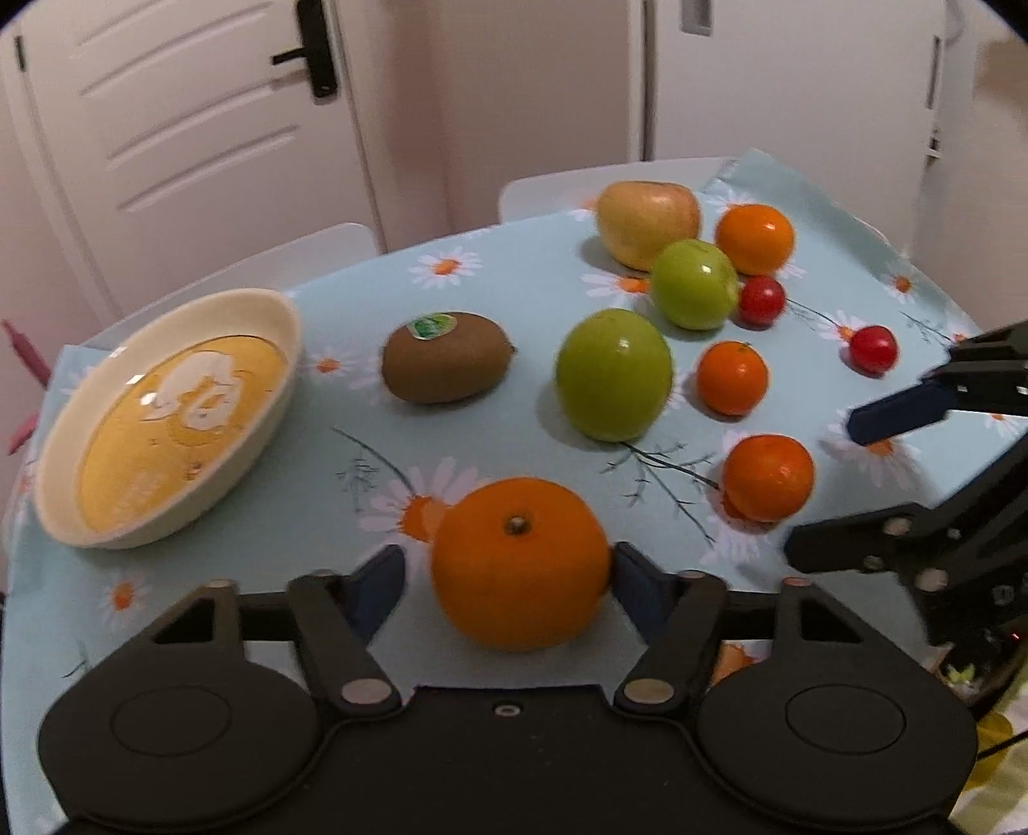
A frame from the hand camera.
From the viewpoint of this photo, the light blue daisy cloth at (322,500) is 8 inches away.
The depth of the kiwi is 8 inches.
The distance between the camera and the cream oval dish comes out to 9 inches.
